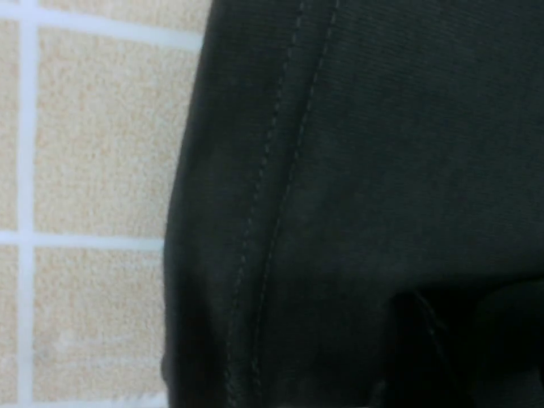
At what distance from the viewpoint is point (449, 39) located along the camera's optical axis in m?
0.099

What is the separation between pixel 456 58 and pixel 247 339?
7.3 centimetres

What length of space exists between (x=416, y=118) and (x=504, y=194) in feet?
0.099

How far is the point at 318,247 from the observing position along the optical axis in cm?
11.0

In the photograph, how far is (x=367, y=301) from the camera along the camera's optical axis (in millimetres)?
118

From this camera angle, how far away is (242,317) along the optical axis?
0.363 ft

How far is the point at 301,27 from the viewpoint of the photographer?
0.303 feet

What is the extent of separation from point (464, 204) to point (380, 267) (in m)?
0.024

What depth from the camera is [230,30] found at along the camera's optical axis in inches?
3.54

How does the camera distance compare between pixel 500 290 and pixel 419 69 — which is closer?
pixel 419 69

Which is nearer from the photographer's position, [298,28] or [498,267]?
[298,28]

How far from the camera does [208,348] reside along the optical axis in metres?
0.110

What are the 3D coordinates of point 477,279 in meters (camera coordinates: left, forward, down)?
(-0.049, 0.121, 0.018)

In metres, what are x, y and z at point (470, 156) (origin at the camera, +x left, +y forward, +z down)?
(-0.043, 0.110, -0.010)

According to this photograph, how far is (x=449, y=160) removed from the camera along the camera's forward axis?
4.32 inches

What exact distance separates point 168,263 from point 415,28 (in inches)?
2.58

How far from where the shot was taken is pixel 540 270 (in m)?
0.124

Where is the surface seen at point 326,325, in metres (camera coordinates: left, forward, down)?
(-0.013, 0.118, 0.028)

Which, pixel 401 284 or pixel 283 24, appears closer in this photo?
pixel 283 24

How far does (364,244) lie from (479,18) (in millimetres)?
51

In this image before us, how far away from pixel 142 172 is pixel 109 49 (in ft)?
0.072
